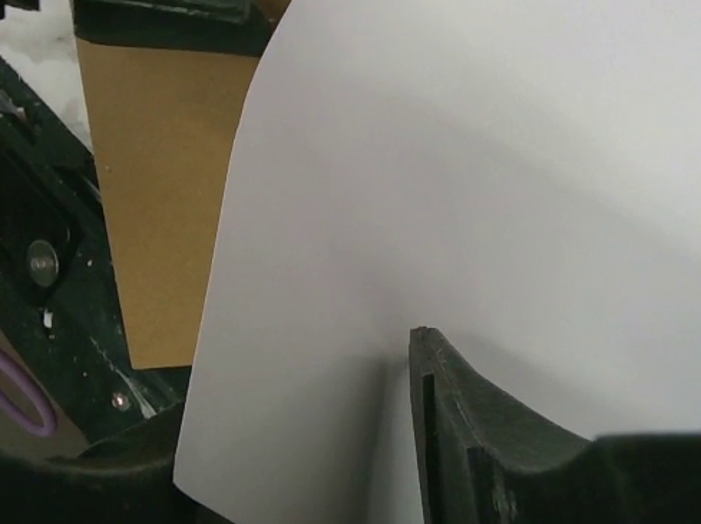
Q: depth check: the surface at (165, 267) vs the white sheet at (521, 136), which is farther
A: surface at (165, 267)
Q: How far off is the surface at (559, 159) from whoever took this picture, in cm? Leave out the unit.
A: 17.3
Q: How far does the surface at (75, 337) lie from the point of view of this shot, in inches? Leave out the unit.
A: 14.2
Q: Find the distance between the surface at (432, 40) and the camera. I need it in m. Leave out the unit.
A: 0.171
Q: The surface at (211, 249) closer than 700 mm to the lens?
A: yes
